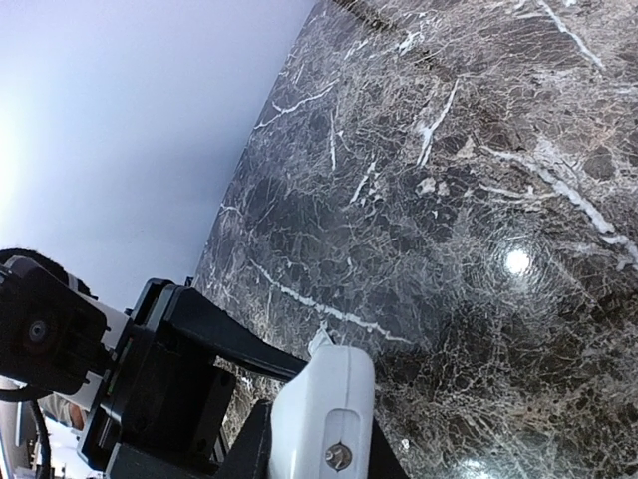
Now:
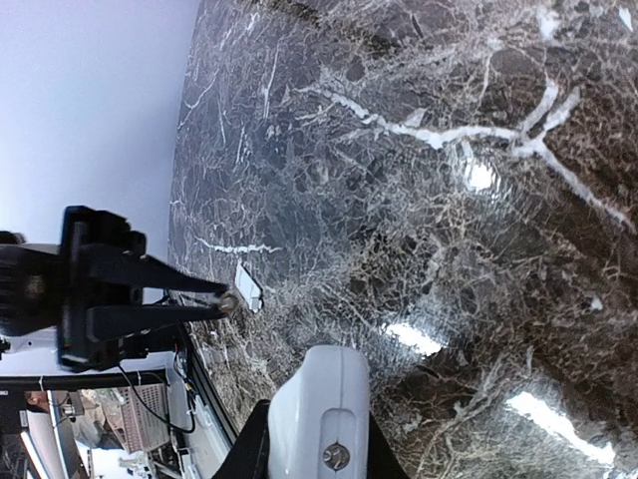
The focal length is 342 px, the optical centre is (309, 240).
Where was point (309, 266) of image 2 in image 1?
[457, 386]
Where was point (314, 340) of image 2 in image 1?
[431, 473]
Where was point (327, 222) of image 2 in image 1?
[509, 343]
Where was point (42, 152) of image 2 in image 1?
[98, 103]
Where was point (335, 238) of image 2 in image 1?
[517, 368]
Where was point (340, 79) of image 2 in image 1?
[572, 166]
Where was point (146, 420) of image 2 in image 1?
hidden
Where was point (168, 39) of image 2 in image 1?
[271, 30]
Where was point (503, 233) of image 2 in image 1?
out of view
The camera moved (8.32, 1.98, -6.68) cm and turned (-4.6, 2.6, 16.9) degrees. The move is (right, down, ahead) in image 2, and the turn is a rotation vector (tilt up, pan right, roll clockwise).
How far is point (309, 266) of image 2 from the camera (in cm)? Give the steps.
In image 1: (457, 386)
Lens distortion: too large to triangulate
Estimated depth ≈ 22.5 cm
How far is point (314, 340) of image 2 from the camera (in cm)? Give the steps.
In image 1: (431, 473)
Lens distortion: too large to triangulate
Estimated depth ≈ 21.9 cm
